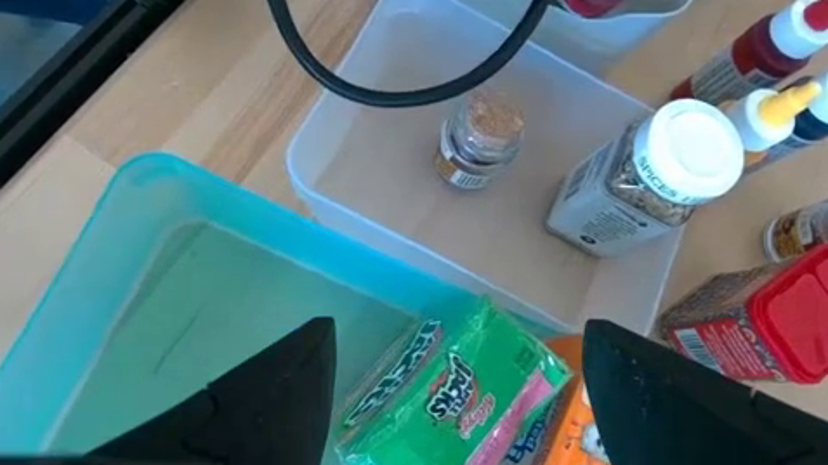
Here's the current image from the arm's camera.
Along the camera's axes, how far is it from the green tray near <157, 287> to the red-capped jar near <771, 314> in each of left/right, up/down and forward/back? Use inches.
12 in right; 0 in down; 1 in back
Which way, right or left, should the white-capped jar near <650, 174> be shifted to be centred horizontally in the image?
left
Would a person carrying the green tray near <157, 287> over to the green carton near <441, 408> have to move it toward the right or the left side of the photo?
right
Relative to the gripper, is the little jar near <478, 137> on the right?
yes
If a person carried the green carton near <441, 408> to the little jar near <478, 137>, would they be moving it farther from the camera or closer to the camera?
farther
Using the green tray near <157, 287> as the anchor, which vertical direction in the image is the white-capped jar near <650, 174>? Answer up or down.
up
